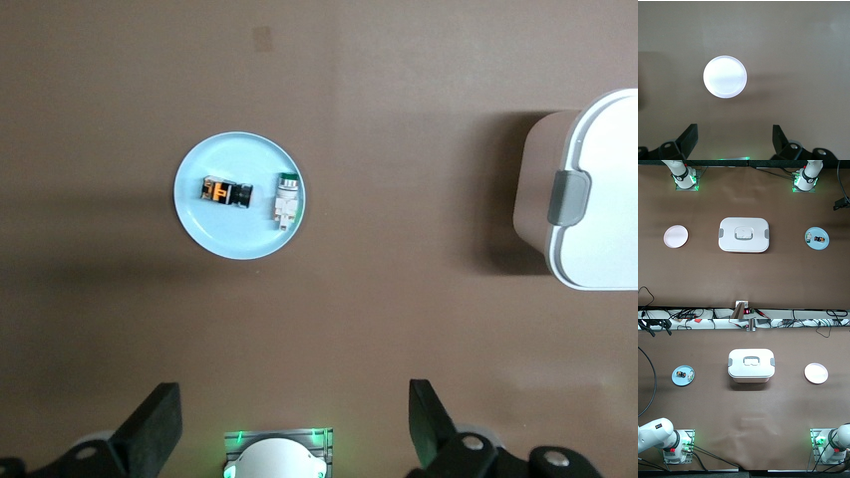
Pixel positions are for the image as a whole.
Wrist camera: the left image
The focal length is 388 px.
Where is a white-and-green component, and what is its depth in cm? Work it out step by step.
Position in the image: (285, 198)
Endpoints: (283, 231), (289, 173)
Span in the image = √((289 - 283)² + (231 - 173)²) = 58 px
Physical span ≈ 8.2 cm
Distance from the camera = focal length · physical span / span in the image = 388 · 8.2 / 58 = 54.9 cm
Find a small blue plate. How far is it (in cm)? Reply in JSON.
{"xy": [224, 230], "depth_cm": 57.9}
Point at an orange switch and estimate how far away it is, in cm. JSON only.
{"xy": [221, 192], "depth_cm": 53.6}
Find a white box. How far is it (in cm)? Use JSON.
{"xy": [587, 198], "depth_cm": 44.4}
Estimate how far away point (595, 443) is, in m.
0.762
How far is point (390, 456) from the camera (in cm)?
73.7
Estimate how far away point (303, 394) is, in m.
0.681
